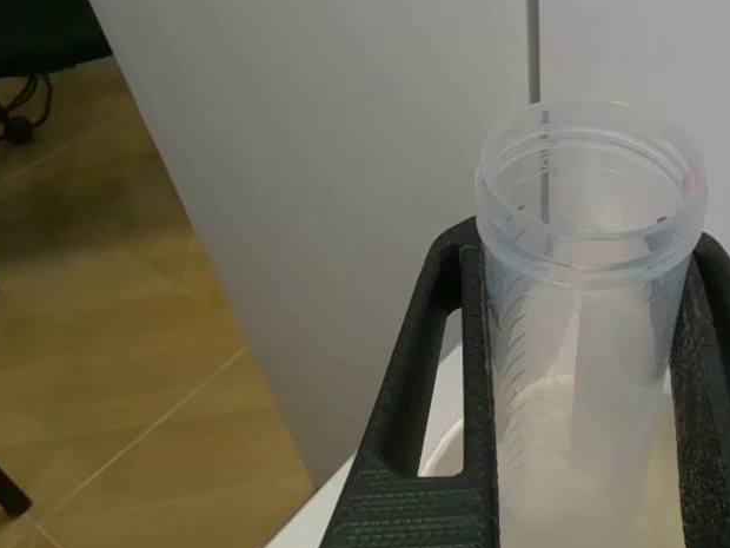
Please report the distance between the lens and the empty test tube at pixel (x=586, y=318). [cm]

10.5cm

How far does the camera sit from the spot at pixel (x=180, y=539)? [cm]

114.5cm

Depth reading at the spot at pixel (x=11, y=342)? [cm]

152.4cm

